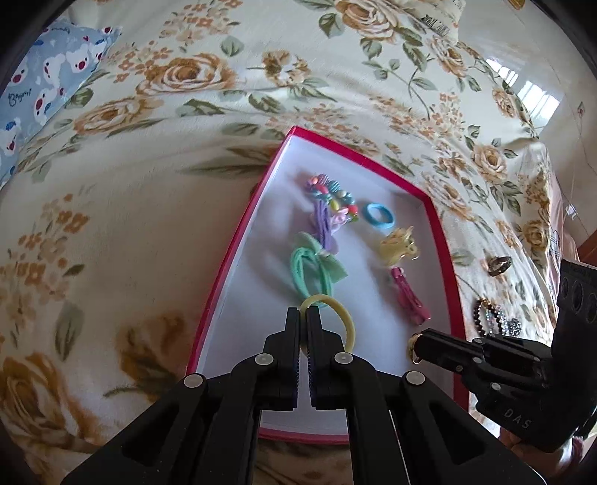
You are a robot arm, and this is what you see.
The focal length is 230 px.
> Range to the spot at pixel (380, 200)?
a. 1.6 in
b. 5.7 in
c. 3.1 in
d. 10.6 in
d.
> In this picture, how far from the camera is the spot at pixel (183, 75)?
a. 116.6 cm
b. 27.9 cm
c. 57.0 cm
b.
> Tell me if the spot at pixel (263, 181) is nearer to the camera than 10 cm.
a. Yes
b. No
b.
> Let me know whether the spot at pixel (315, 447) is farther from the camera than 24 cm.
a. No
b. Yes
a.
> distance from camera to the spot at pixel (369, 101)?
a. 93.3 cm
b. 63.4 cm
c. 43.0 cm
c.
